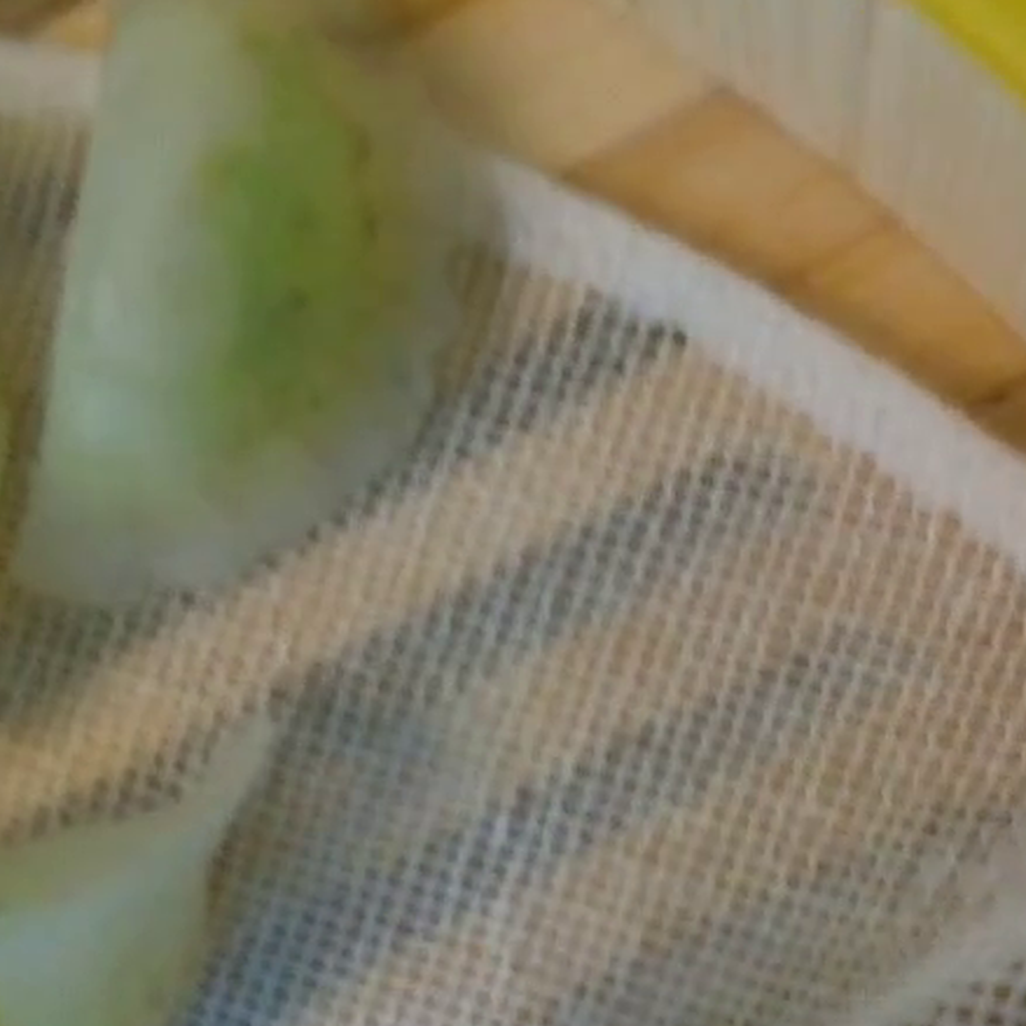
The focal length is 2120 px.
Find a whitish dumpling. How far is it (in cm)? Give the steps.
Location: (258, 321)
Edges: (70, 239), (455, 305)
Size in pixels = √((455 − 70)² + (305 − 239)²) = 391 px
Physical size ≈ 2.5 cm
Depth = focal length × physical size ÷ size in pixels = 2120 × 2.5 ÷ 391 = 13.6 cm
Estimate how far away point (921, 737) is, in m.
0.138
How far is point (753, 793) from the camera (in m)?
0.139
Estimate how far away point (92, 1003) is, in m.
0.140
